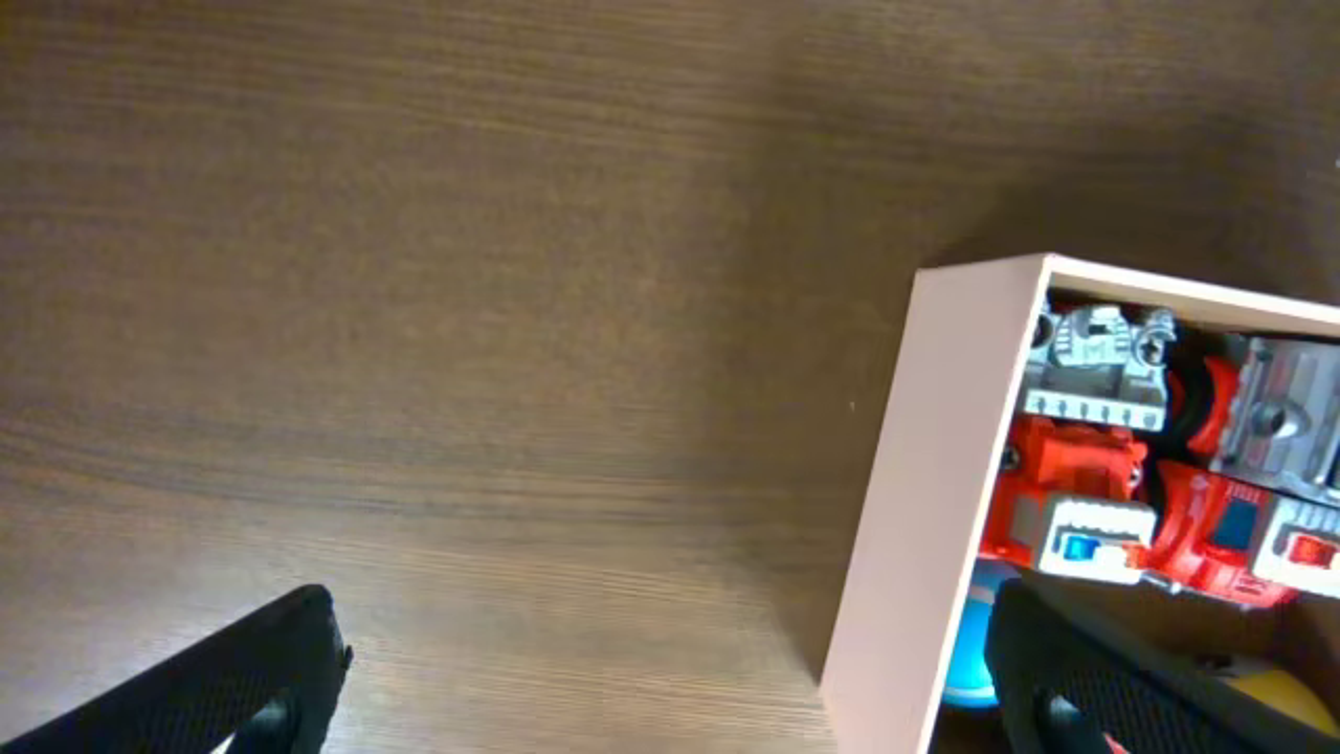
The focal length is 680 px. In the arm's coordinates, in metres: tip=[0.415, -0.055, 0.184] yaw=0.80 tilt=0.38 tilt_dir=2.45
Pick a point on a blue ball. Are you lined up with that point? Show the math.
Blue ball: at (970, 690)
Going straight down, the gripper lands at: (683, 423)
Offset right in the picture ≈ 0.106 m
Offset up in the picture ≈ -0.089 m
Picture right, in the arm's axes = (cos(yaw), sin(yaw)) = (cos(0.80), sin(0.80)) = (0.697, 0.717)
Picture up, in the arm's axes = (-sin(yaw), cos(yaw)) = (-0.717, 0.697)
Move = offset right × picture right + offset up × picture up = 0.106 × (0.697, 0.717) + (-0.089) × (-0.717, 0.697) = (0.138, 0.014) m
New position = tip + move = (0.415, -0.055) + (0.138, 0.014) = (0.553, -0.041) m
Distance to move = √(0.138² + 0.014²) = 0.139 m
Lined up (within 0.02 m)? 0.139 ≥ 0.02, so no
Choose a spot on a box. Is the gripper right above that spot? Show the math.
Box: at (974, 306)
Going straight down, the gripper lands at: (683, 423)
Offset right in the picture ≈ 0.093 m
Offset up in the picture ≈ 0.049 m
Picture right, in the arm's axes = (cos(yaw), sin(yaw)) = (cos(0.80), sin(0.80)) = (0.697, 0.717)
Picture up, in the arm's axes = (-sin(yaw), cos(yaw)) = (-0.717, 0.697)
Move = offset right × picture right + offset up × picture up = 0.093 × (0.697, 0.717) + 0.049 × (-0.717, 0.697) = (0.030, 0.101) m
New position = tip + move = (0.415, -0.055) + (0.030, 0.101) = (0.445, 0.046) m
Distance to move = √(0.030² + 0.101²) = 0.105 m
Lined up (within 0.02 m)? 0.105 ≥ 0.02, so no
